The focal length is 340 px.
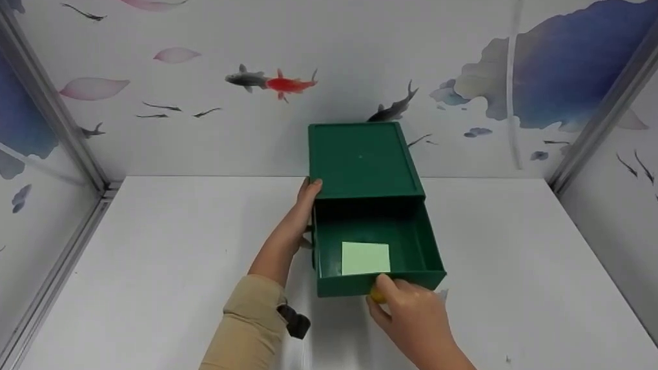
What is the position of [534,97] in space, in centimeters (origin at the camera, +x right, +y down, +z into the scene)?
(45.6, -19.4, 76.7)

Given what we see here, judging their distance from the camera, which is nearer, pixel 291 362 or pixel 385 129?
pixel 291 362

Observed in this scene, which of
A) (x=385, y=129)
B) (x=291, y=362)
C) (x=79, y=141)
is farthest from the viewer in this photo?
(x=79, y=141)

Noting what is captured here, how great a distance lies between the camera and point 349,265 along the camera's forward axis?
536mm

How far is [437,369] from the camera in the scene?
398 millimetres

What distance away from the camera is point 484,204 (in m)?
0.83

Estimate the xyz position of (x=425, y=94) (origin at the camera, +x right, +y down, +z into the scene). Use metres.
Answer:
(0.213, -0.199, 0.759)

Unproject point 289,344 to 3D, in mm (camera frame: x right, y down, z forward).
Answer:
(-68, 280, 595)

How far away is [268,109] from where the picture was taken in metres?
0.76

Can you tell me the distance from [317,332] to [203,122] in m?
0.52

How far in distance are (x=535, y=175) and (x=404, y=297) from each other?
0.69 meters

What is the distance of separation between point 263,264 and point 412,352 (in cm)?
22.6

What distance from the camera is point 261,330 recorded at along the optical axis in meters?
0.43

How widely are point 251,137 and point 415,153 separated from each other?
15.85 inches

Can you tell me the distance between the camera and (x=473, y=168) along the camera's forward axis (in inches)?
35.24

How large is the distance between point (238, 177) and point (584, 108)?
2.730ft

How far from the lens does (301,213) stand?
527mm

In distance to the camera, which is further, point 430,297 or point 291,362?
point 291,362

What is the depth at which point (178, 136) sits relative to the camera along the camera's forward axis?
810 millimetres

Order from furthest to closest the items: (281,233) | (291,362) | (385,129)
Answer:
(385,129) > (291,362) > (281,233)

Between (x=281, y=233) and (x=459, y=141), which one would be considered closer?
(x=281, y=233)

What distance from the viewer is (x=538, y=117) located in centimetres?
80.0

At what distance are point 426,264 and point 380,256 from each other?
0.251 ft
